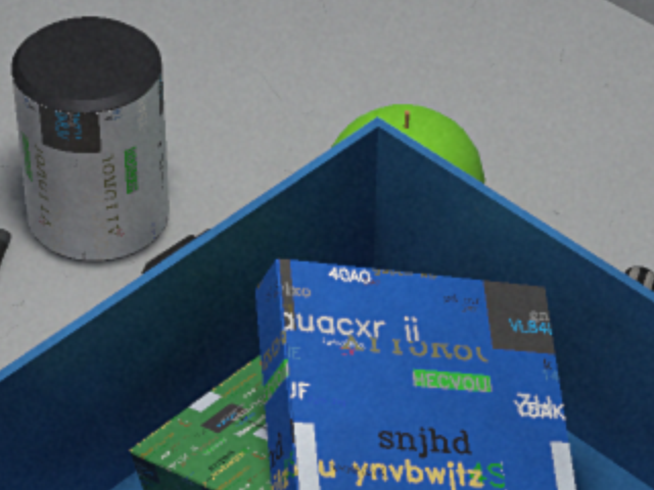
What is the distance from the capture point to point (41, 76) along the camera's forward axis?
44.39 inches

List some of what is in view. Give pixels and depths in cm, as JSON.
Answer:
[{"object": "book", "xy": [415, 482], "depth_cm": 94.0}]

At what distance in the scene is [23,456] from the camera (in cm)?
100.9

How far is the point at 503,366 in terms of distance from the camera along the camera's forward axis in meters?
0.985

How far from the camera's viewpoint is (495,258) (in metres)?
1.074

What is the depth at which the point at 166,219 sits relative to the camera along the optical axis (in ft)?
3.951

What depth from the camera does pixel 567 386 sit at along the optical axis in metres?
1.086

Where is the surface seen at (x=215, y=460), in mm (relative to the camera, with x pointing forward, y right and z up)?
(996, -48, -94)

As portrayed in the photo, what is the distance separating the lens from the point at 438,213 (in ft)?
3.574

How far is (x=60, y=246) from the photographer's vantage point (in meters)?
1.183
